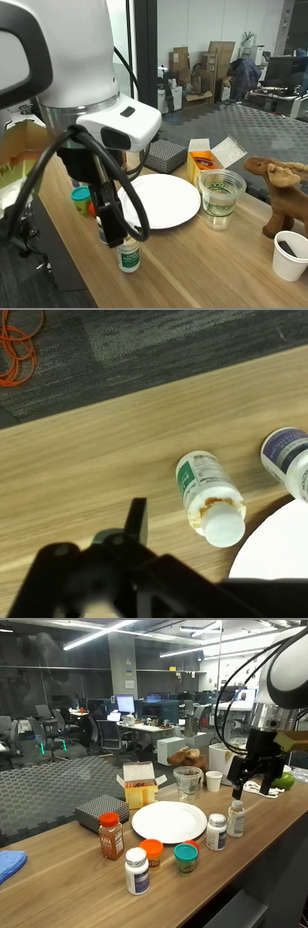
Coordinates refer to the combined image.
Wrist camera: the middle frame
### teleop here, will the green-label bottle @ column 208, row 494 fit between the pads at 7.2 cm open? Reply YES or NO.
YES.

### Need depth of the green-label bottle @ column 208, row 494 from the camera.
About 8.4 in.

